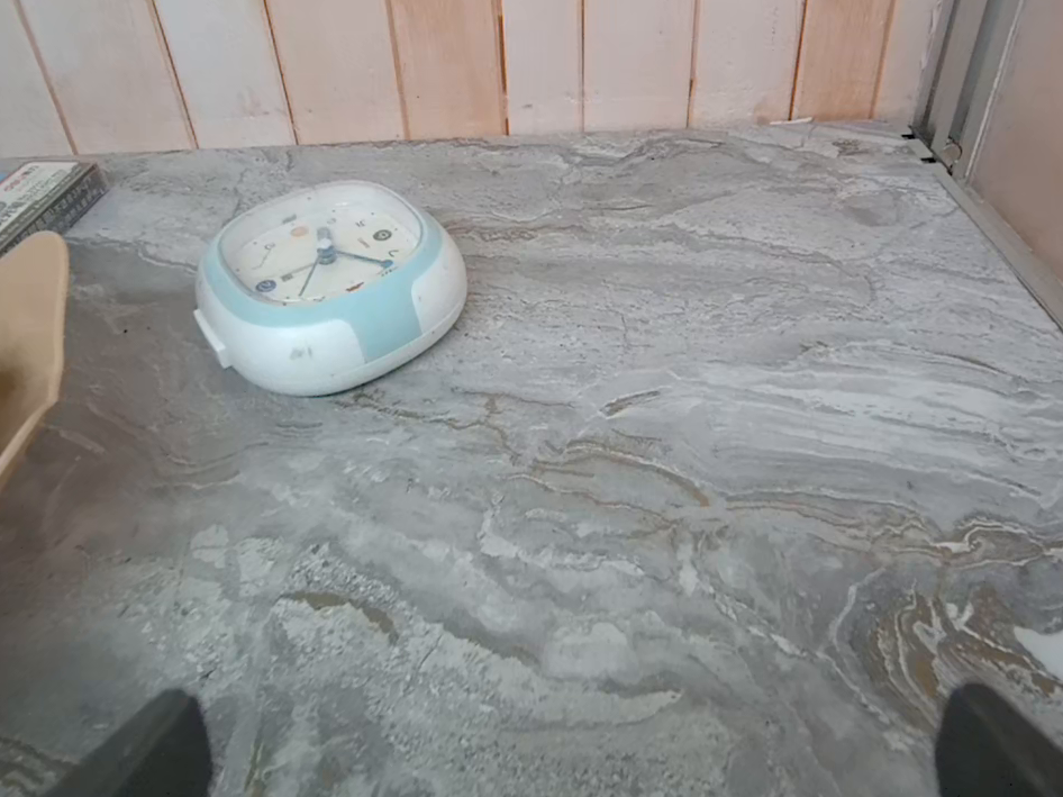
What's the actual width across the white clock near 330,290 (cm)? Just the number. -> 9.7
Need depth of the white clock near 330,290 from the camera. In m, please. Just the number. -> 0.289
